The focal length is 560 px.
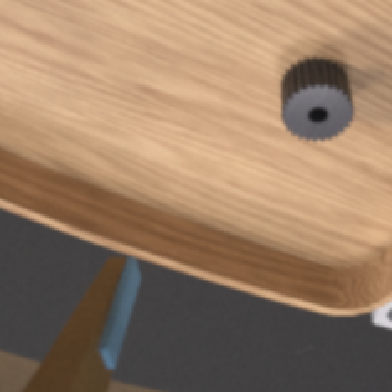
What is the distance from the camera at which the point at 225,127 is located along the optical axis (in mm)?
204

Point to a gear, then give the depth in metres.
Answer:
(317, 91), 0.168 metres

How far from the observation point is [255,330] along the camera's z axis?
32.4 cm

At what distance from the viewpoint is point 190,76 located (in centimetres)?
18.9

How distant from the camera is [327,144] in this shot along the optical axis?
0.673 feet

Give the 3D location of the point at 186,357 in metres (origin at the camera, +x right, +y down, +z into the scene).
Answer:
(-0.008, 0.106, 0.357)

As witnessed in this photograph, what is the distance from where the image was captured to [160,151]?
0.216m

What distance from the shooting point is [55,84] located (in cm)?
19.7

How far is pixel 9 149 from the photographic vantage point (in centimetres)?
22.4

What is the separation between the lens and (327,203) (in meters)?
0.229
